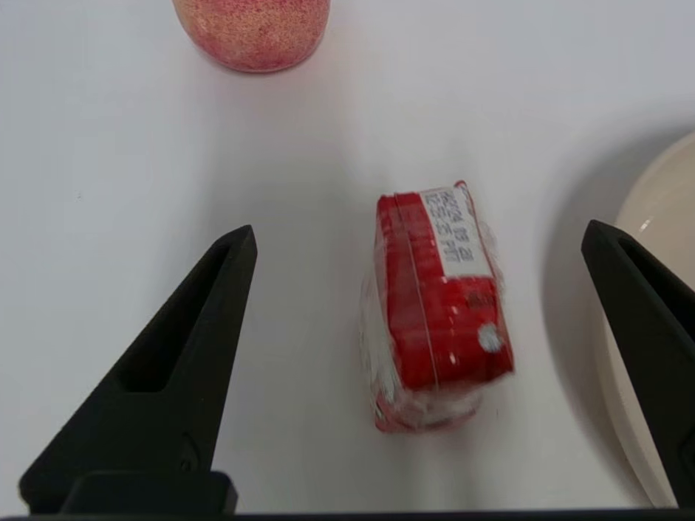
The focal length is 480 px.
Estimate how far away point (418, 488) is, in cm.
16.7
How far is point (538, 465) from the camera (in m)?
0.171
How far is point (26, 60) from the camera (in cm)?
25.7
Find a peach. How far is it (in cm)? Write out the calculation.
Pixel: (255, 27)
Opposite edges: (185, 30), (323, 30)
Size in the image = 323 - 185 = 138 px
Actual size ~ 6.5 cm
Depth = focal length * actual size / size in the image = 480 * 6.5 / 138 = 22.6 cm
